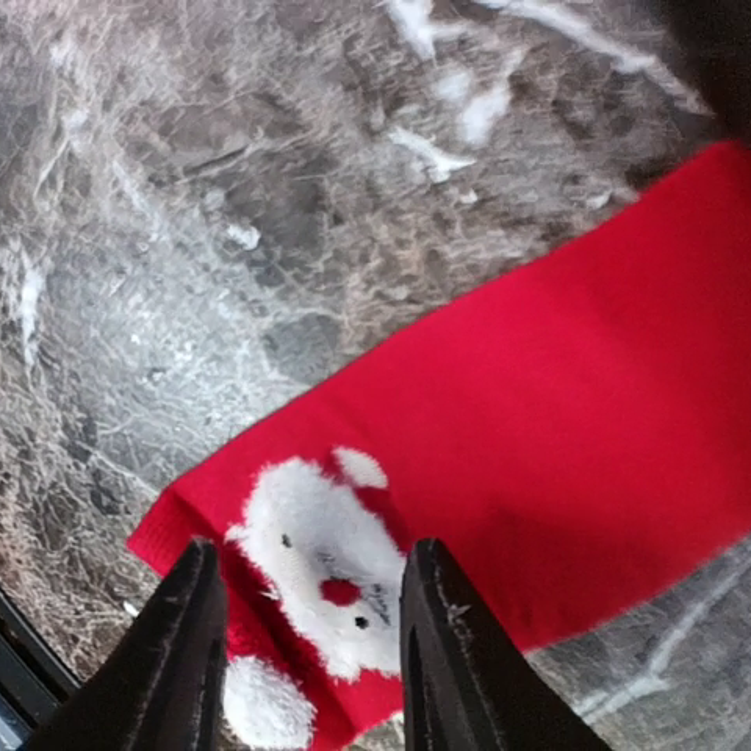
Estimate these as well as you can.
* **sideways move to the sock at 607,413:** 0.059 m to the right
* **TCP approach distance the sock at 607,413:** 0.028 m
